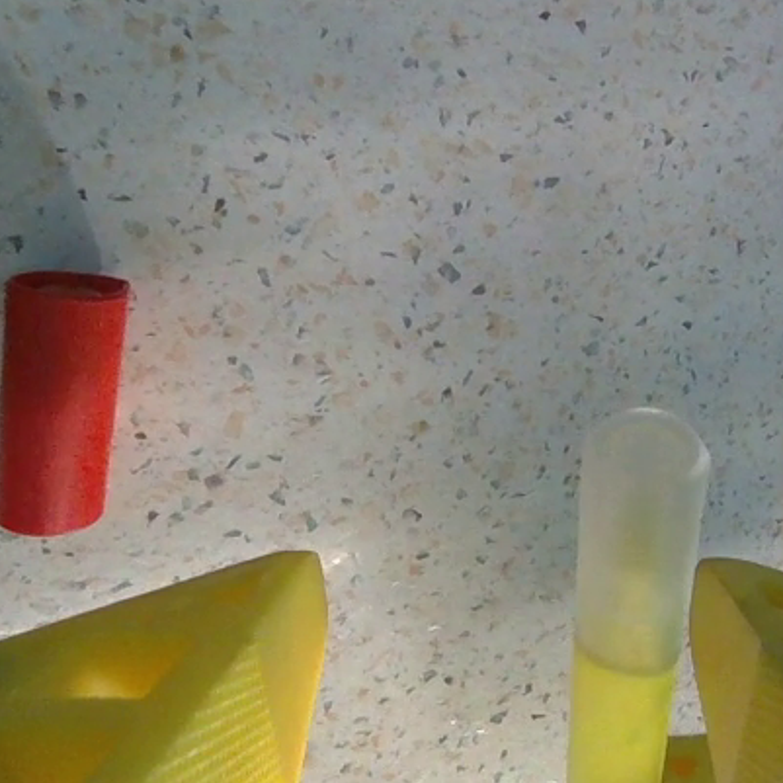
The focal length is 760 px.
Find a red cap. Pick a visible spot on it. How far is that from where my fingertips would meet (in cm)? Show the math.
Where the fingertips would meet: at (506, 596), depth ≈ 9.3 cm
Red cap: at (63, 317), depth ≈ 10.8 cm
Forward = object depth - fingertip depth = 10.8 - 9.3 = 1.5 cm
Right of the fingertips ≈ -6.3 cm
Down from the fingertips ≈ -3.4 cm
Distance = √(forward² + right² + down²) = √(1.5² + (-6.3)² + (-3.4)²) = 7.3 cm
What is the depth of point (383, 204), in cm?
14.1
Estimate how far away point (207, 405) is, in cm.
13.5
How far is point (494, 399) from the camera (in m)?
0.16
